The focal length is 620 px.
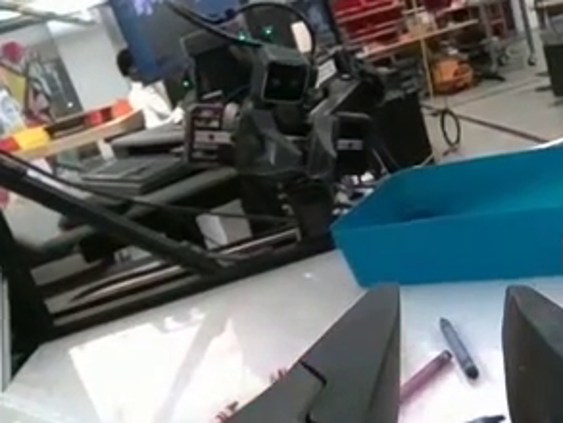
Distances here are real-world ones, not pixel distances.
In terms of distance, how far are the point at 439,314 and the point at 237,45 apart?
1.019 ft

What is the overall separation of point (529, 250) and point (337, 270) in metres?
0.190

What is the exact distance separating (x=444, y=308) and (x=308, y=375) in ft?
1.254

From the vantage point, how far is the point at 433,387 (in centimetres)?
34.6

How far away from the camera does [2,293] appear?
0.582 metres

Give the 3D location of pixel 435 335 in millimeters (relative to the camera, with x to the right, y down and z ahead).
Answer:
(102, 82, 399)

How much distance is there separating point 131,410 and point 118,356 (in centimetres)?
9.3

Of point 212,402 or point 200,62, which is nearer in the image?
point 212,402

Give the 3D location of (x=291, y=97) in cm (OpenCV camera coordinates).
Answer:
(1.1, -10.6, 58.3)

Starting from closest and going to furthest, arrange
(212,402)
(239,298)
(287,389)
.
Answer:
1. (287,389)
2. (212,402)
3. (239,298)

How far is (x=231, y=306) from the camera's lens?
562 millimetres

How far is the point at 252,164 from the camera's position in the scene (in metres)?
0.595

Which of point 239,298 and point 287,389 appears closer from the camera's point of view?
point 287,389

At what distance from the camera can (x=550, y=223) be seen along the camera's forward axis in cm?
41.9

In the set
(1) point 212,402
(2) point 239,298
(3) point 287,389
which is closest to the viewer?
(3) point 287,389

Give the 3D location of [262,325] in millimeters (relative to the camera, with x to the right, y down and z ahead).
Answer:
(-13, 92, 510)

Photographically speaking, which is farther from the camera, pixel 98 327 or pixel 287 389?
pixel 98 327

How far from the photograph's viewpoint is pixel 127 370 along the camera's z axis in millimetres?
510

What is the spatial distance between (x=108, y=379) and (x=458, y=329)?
0.274 meters

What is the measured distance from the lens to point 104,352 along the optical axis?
21.82 inches

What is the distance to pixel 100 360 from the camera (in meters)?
0.541

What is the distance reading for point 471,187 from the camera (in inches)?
24.17

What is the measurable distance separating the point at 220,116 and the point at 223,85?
0.094 ft
